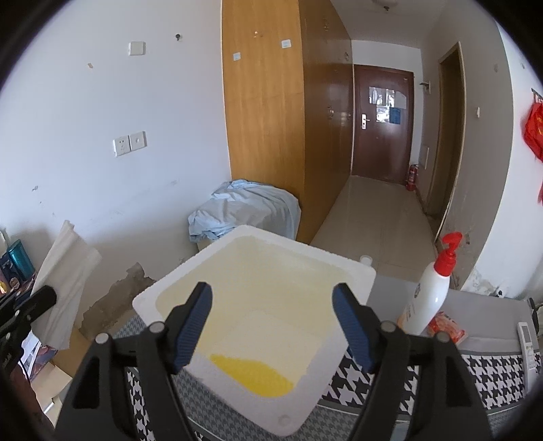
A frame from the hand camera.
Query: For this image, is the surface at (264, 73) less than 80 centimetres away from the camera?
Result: No
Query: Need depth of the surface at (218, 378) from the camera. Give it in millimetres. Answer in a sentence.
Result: Along the camera's viewing axis, the surface at (218, 378) is 108 millimetres out.
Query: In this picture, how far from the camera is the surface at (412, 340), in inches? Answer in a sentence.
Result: The distance from the camera to the surface at (412, 340) is 2.5 inches.
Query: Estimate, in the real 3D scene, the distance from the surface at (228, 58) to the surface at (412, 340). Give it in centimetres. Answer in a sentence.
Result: From the surface at (228, 58) to the surface at (412, 340) it is 161.4 centimetres.
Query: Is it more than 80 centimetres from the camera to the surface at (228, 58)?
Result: Yes
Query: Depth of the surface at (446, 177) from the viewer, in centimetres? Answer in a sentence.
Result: The distance from the camera to the surface at (446, 177) is 177.5 centimetres.
